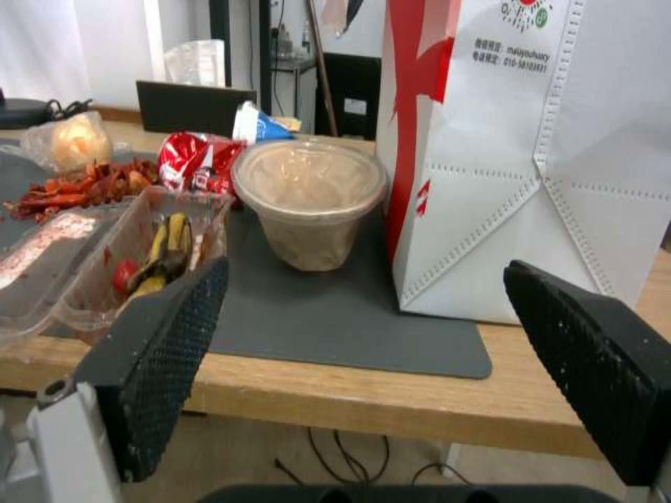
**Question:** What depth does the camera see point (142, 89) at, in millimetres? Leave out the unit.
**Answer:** 703

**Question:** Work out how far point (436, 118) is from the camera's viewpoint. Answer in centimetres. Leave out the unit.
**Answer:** 22.4

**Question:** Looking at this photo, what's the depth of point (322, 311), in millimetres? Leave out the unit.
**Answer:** 280

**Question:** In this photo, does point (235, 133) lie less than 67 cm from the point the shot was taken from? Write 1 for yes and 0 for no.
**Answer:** 1

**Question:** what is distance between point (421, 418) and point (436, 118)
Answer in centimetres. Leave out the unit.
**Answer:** 14.5

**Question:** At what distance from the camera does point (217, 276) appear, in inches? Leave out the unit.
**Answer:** 4.5

